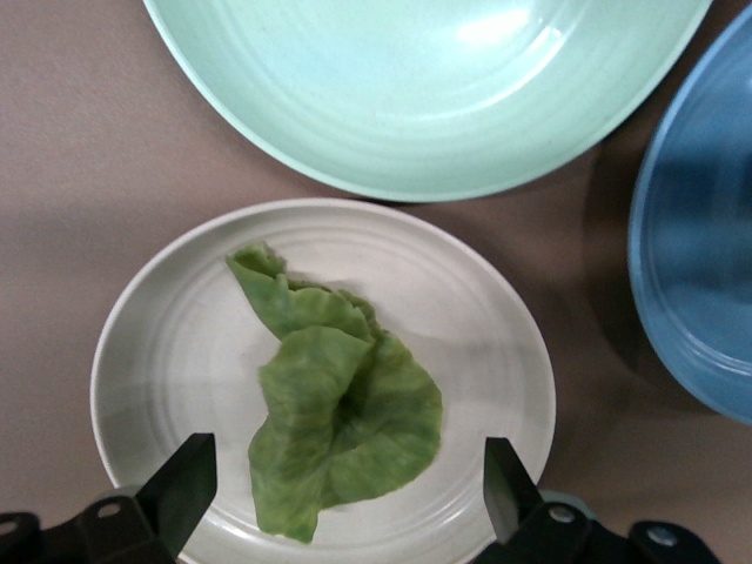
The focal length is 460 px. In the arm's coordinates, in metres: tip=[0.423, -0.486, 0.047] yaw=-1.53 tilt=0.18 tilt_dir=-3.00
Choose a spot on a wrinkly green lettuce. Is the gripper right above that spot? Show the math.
Wrinkly green lettuce: at (334, 405)
Where the gripper would land: (353, 412)
Offset right in the image ~ -0.008 m
Offset up in the image ~ 0.006 m
Image right, in the arm's axes = (cos(yaw), sin(yaw)) = (cos(-1.53), sin(-1.53)) = (0.041, -0.999)
Image up, in the arm's axes = (-sin(yaw), cos(yaw)) = (0.999, 0.041)
Move = offset right * image right + offset up * image up = -0.008 * (0.041, -0.999) + 0.006 * (0.999, 0.041) = (0.006, 0.008) m
Goal = tip + move = (0.423, -0.486) + (0.006, 0.008) = (0.429, -0.478) m
Distance to move = sqrt(0.006**2 + 0.008**2) = 0.010 m
Lined up (within 0.02 m)? 0.010 < 0.02, so yes
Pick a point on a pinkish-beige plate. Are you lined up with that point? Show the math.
Pinkish-beige plate: at (165, 341)
Where the gripper would land: (353, 412)
Offset right in the image ~ -0.082 m
Offset up in the image ~ 0.029 m
Image right, in the arm's axes = (cos(yaw), sin(yaw)) = (cos(-1.53), sin(-1.53)) = (0.041, -0.999)
Image up, in the arm's axes = (-sin(yaw), cos(yaw)) = (0.999, 0.041)
Move = offset right * image right + offset up * image up = -0.082 * (0.041, -0.999) + 0.029 * (0.999, 0.041) = (0.026, 0.083) m
Goal = tip + move = (0.423, -0.486) + (0.026, 0.083) = (0.449, -0.403) m
Distance to move = sqrt(0.026**2 + 0.083**2) = 0.087 m
Lined up (within 0.02 m)? 0.087 >= 0.02, so no
